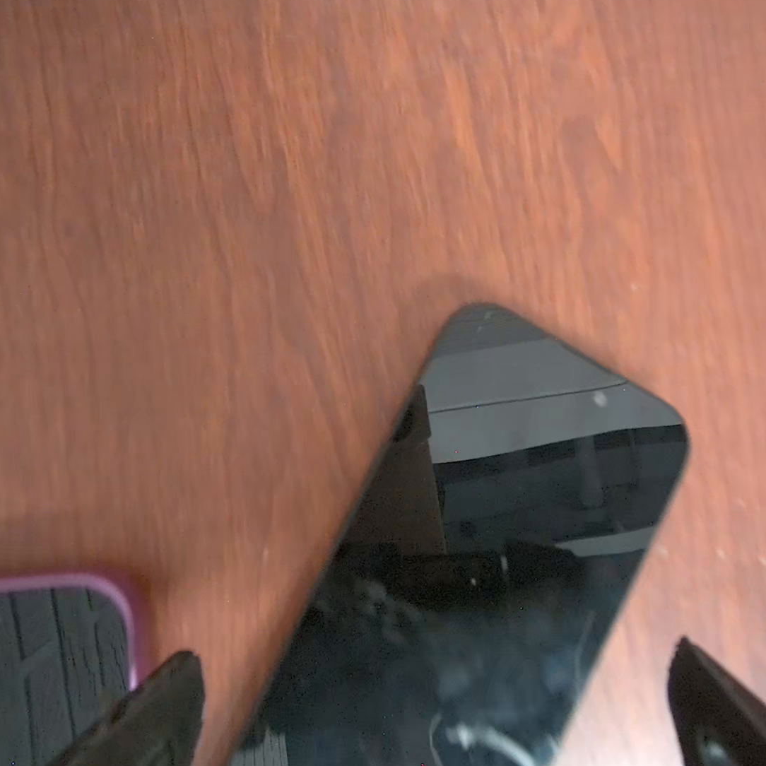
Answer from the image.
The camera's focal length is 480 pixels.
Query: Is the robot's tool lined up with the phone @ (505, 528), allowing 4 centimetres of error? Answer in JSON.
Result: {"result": true}
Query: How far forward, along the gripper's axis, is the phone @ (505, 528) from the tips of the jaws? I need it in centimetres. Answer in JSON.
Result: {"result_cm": 3.8}
